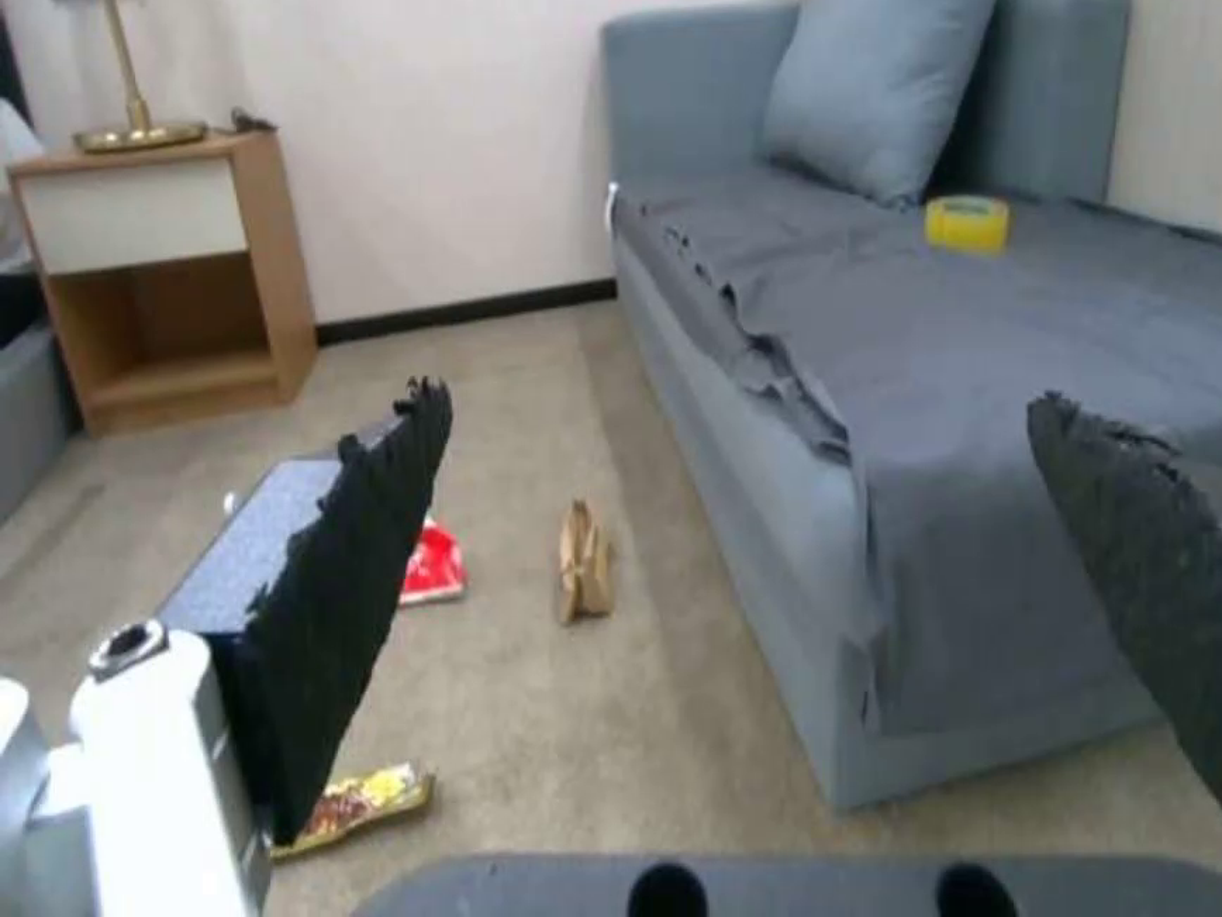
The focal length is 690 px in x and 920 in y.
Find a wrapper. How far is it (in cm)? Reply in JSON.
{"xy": [359, 800], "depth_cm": 72.6}
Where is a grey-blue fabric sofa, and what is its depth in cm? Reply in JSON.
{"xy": [986, 382], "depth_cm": 65.4}
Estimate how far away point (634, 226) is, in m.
1.34
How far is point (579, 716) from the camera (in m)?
0.82
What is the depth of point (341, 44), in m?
1.69
